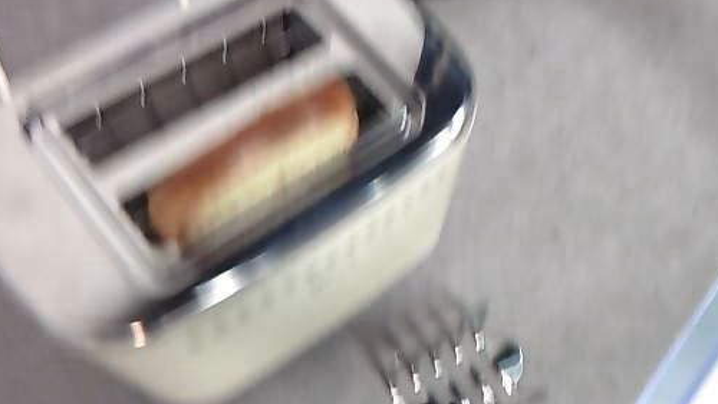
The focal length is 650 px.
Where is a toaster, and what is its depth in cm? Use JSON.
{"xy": [119, 125], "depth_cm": 32.4}
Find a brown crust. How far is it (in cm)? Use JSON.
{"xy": [177, 199], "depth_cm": 30.0}
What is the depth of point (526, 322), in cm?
50.2
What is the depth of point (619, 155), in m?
0.56
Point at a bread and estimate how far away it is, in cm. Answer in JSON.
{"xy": [266, 158], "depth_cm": 30.3}
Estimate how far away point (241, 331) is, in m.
0.35
